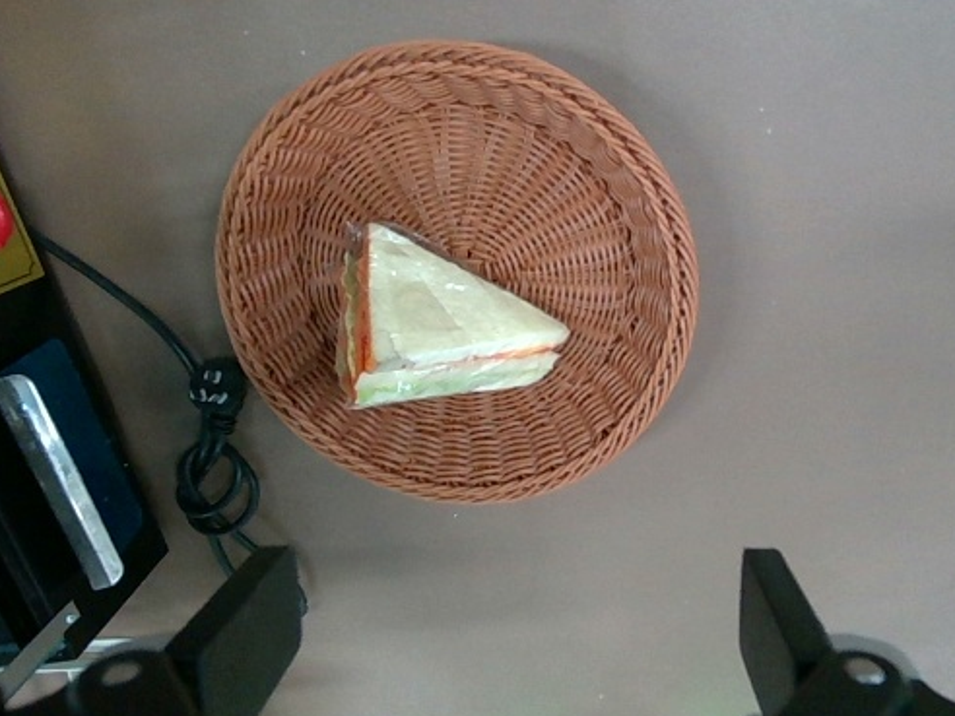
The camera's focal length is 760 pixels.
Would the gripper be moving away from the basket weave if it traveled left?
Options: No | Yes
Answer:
No
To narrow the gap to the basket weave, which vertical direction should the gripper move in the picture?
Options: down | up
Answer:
up
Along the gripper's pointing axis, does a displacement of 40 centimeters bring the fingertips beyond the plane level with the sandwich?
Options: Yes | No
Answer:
Yes
